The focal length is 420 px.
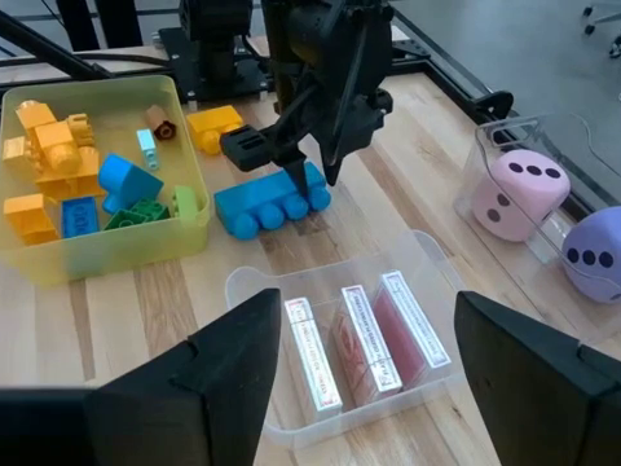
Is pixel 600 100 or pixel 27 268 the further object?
pixel 600 100

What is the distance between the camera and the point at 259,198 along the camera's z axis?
1.542 feet

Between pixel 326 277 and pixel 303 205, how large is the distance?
92 millimetres

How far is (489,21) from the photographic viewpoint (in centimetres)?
325.2

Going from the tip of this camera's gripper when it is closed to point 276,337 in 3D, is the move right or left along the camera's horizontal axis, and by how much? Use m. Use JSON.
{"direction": "left", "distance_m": 0.024}

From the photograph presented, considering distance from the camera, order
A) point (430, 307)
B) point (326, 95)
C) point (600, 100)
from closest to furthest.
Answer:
point (326, 95) < point (430, 307) < point (600, 100)

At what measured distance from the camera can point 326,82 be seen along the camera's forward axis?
33.0 centimetres

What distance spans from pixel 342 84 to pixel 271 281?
0.662 feet

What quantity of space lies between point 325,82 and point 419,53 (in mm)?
518

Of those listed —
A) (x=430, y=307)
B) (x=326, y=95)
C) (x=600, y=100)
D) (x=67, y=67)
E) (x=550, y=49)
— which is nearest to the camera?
(x=326, y=95)

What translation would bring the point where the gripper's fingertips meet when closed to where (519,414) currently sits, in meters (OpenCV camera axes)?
(0.023, 0.014, -0.033)

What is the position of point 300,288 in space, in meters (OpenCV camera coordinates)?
(-0.010, 0.057, 0.437)

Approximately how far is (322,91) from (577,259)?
33.7 centimetres

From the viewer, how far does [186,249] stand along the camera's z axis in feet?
1.442

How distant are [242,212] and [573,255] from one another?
37.1cm

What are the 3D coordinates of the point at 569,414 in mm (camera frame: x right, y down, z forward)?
(39, 28, 61)

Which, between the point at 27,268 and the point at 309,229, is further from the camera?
the point at 309,229

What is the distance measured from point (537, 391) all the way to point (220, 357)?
0.175 ft

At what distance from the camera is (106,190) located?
48.9cm

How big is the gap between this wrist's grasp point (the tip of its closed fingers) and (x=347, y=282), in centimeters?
33.1

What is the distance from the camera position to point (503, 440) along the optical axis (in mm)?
81

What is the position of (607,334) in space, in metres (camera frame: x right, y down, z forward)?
(0.316, 0.108, 0.431)

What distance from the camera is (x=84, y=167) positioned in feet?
1.548

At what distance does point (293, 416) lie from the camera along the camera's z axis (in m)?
0.353

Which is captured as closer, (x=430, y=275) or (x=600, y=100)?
(x=430, y=275)

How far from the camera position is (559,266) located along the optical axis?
48.4cm

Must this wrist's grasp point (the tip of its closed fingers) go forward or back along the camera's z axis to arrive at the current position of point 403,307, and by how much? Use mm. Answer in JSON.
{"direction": "forward", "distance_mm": 238}
